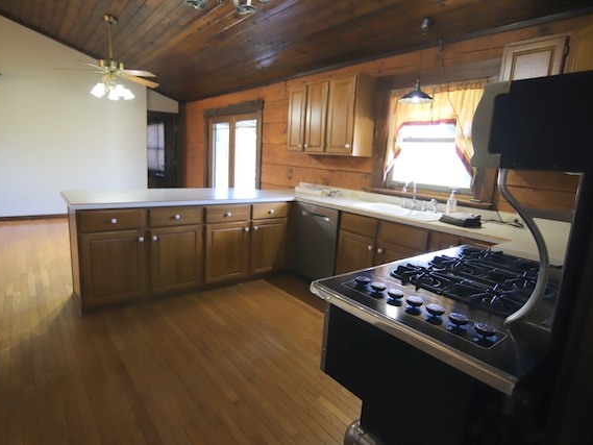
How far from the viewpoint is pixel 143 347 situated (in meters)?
2.33

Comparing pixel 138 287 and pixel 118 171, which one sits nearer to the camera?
pixel 138 287

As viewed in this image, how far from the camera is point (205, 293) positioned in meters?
3.26

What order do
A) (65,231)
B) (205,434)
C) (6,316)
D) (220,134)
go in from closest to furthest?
(205,434) < (6,316) < (65,231) < (220,134)

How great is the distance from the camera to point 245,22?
11.2 feet

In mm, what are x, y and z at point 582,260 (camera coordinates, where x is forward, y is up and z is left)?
(810, -83, -632)

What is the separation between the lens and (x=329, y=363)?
1.24 meters

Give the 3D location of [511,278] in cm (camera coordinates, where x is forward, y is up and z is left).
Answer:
(128, -20, -75)

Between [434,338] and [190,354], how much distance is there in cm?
182

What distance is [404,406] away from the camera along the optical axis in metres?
1.03

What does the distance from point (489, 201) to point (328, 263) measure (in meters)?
1.41

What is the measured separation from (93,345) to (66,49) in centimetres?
545

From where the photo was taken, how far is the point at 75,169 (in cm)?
598

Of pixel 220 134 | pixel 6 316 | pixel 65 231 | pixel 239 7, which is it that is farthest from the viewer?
pixel 220 134

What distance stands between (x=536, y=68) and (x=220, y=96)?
478cm

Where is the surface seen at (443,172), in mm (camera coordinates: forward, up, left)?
(3143, 434, -1274)

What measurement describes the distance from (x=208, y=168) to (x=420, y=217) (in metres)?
4.49

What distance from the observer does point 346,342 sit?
118cm

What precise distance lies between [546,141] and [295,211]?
2.91 metres

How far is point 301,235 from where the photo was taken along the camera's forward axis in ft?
11.9

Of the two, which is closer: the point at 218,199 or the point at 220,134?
the point at 218,199

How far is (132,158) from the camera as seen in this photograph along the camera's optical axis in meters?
6.54

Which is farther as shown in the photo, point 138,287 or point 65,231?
point 65,231
